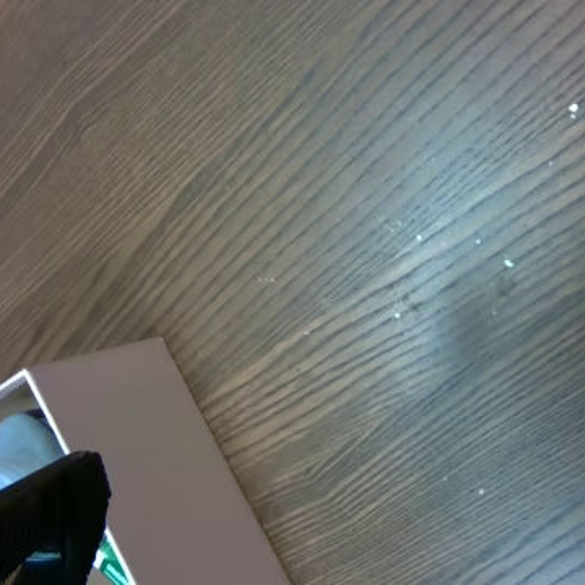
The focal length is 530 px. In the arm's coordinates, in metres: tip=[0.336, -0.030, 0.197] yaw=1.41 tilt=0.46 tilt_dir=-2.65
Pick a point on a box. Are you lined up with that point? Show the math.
Box: at (111, 395)
Spot straight below the gripper: (458, 329)
Offset right in the picture ≈ -0.184 m
Offset up in the picture ≈ -0.039 m
Picture right, in the arm's axes = (cos(yaw), sin(yaw)) = (cos(1.41), sin(1.41)) = (0.160, 0.987)
Picture up, in the arm's axes = (-sin(yaw), cos(yaw)) = (-0.987, 0.160)
Move = offset right × picture right + offset up × picture up = -0.184 × (0.160, 0.987) + (-0.039) × (-0.987, 0.160) = (0.009, -0.188) m
Goal = tip + move = (0.336, -0.030) + (0.009, -0.188) = (0.345, -0.218) m
Length of the move = √(0.009² + (-0.188)²) = 0.188 m
Lined up (within 0.02 m)? 0.188 ≥ 0.02, so no
